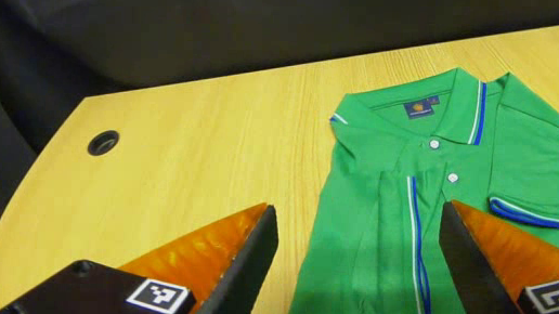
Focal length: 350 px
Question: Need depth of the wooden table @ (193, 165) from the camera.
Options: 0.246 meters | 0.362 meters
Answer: 0.362 meters

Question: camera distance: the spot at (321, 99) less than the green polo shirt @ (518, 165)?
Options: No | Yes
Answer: No

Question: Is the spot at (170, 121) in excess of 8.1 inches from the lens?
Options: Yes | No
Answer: Yes

